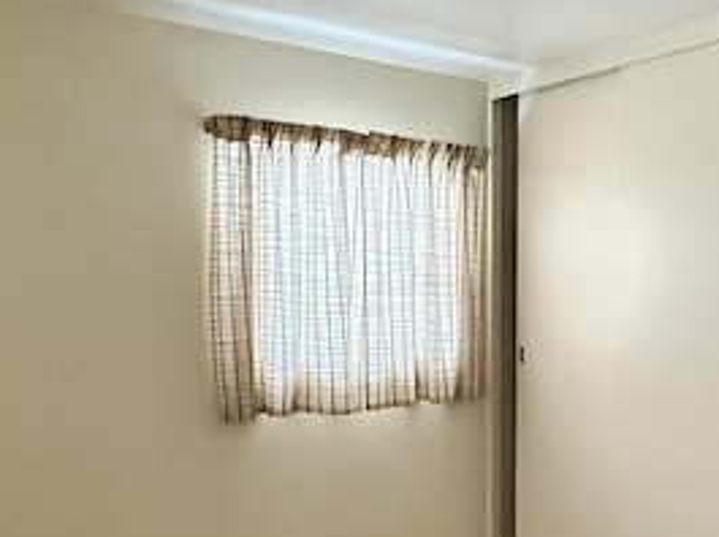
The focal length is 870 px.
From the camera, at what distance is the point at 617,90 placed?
10.8 ft

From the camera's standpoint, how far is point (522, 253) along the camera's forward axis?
12.3 feet

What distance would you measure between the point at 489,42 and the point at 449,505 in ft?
6.28

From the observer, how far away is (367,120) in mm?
3576

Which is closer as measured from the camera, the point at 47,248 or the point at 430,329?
the point at 47,248

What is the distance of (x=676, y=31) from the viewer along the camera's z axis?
3022 mm

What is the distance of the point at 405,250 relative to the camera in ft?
11.7

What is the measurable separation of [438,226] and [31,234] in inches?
59.1

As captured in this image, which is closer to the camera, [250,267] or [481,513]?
[250,267]

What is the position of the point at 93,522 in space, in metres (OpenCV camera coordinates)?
(-0.88, 0.86, 3.00)

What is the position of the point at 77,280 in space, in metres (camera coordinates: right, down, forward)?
(-0.89, 0.06, 3.02)

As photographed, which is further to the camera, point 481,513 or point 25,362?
point 481,513

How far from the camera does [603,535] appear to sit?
3.26 m

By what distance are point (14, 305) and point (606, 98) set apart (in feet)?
7.16

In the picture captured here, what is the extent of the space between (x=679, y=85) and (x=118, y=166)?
1912 millimetres

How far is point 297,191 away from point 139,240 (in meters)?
0.58

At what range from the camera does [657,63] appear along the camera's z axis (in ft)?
10.2

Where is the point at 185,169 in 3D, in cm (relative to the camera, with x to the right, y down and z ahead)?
(-57, -32, 320)

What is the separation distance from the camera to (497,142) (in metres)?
3.91

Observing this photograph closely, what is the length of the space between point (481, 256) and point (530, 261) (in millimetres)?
216

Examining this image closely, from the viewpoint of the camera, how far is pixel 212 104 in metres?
3.27
